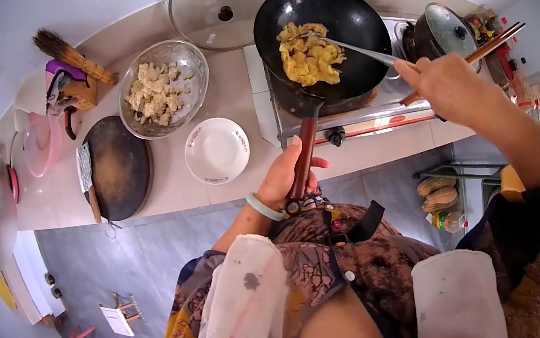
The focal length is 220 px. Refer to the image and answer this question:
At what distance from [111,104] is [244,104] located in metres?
0.487

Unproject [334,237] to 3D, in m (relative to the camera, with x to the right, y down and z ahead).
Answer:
(0.092, 0.101, 0.306)

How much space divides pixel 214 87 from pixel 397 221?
4.334 ft

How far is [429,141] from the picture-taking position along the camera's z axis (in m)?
0.636

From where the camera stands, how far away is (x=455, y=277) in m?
0.111

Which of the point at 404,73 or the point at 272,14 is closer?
the point at 404,73

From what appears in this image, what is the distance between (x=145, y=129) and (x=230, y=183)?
31.5 centimetres

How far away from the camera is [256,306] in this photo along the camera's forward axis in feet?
0.549

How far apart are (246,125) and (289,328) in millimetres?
552

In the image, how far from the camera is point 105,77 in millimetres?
563

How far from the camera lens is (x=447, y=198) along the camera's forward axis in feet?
3.624

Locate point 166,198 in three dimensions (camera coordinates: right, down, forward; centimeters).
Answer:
(-32.4, 9.6, 64.6)

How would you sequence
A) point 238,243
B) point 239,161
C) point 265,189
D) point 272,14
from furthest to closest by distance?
1. point 239,161
2. point 272,14
3. point 265,189
4. point 238,243

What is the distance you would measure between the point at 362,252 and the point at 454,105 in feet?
0.675

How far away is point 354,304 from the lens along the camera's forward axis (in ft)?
0.596

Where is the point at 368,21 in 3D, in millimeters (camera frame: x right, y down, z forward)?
(226, -342, 400)

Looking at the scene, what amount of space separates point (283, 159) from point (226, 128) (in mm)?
294

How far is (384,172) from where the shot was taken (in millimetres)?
1259

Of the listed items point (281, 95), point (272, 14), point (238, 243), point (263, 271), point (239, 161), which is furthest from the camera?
point (239, 161)

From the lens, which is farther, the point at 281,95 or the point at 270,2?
the point at 281,95

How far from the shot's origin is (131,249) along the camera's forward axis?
122.6 cm

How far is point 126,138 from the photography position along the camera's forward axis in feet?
1.901

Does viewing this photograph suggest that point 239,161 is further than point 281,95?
Yes
